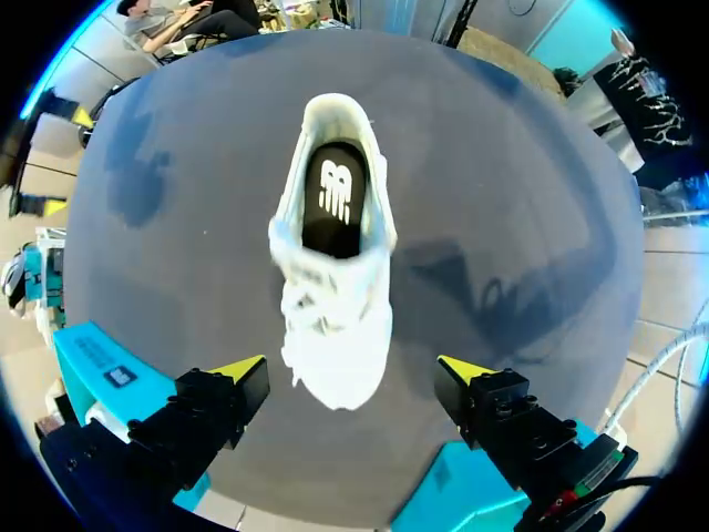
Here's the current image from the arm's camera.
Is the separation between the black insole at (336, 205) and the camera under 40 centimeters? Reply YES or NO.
YES
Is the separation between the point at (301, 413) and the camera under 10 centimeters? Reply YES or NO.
NO
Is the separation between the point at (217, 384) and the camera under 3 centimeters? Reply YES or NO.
NO
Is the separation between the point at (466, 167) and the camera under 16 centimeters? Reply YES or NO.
NO
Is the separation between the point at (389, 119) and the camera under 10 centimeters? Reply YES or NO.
NO
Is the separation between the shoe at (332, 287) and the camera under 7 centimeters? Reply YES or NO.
NO
